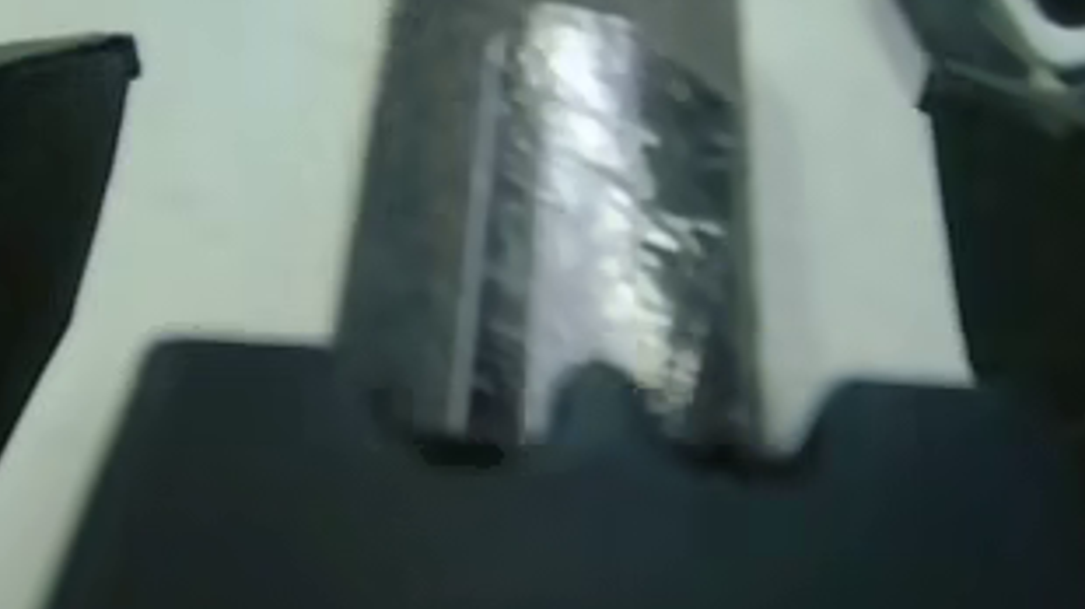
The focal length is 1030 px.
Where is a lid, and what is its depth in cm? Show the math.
Pixel: (551, 201)
Endpoints: (358, 198), (746, 180)
Apparent size = √((746 - 358)² + (198 - 180)²) = 388 px
True size ≈ 5.2 cm
Distance from the camera = focal length × true size / apparent size = 1030 × 5.2 / 388 = 13.8 cm
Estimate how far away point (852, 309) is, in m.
0.16
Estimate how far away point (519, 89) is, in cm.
14.3
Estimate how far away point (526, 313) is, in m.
0.13
